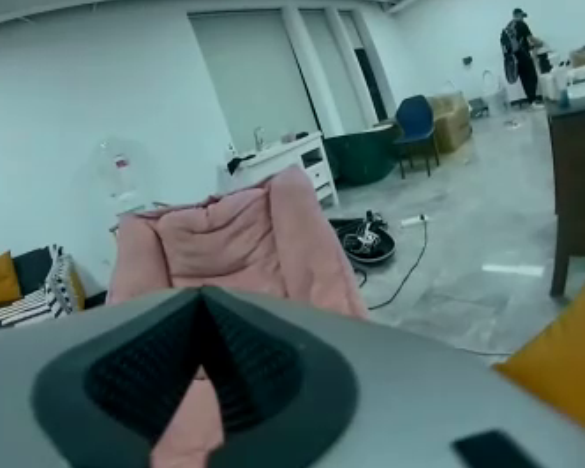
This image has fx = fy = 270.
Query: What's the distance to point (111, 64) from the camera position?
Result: 1.583 m.
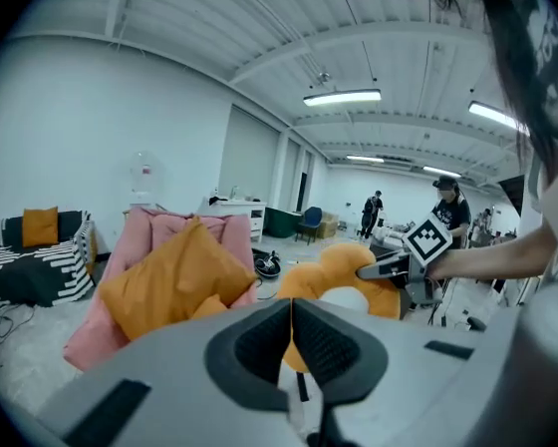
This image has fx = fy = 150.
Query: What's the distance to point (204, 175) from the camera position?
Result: 2.180 m.
